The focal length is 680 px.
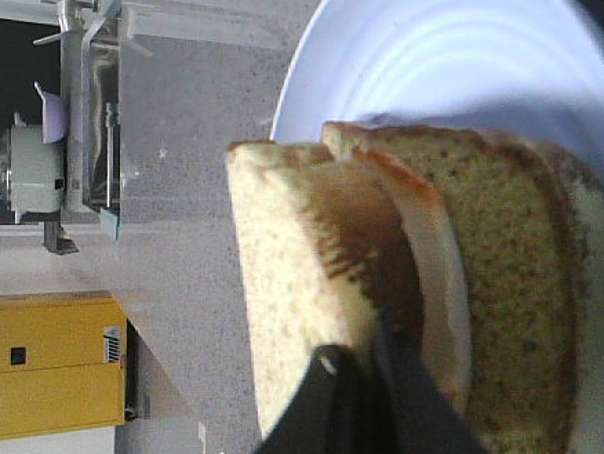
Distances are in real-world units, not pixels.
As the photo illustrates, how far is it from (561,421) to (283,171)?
0.081 metres

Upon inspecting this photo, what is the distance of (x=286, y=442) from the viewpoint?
0.083 m

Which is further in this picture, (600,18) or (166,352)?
(166,352)

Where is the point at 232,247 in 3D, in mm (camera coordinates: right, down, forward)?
(-45, 13, 449)

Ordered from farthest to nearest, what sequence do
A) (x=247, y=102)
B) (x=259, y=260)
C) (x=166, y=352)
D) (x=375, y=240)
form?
(x=166, y=352), (x=247, y=102), (x=259, y=260), (x=375, y=240)

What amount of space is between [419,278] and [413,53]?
124mm

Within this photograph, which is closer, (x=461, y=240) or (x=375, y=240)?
(x=375, y=240)

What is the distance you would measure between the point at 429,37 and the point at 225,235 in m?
0.270

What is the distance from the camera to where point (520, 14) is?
175 millimetres

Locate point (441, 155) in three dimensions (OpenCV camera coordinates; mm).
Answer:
(36, -19, 174)

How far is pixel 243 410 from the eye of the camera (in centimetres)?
42.2

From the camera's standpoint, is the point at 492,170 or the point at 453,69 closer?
the point at 492,170

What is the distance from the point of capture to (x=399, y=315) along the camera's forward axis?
0.116m

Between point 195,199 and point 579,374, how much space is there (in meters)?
0.423

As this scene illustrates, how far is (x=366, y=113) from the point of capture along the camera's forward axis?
265 millimetres

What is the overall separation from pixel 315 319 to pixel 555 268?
61mm

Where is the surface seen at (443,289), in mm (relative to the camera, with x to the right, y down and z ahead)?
(30, 13, 141)

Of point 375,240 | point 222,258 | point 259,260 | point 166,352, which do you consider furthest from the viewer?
point 166,352

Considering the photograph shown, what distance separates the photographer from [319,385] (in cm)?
9.7

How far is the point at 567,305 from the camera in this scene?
0.146 m

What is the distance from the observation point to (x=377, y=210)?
0.125 m

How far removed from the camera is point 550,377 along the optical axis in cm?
14.5
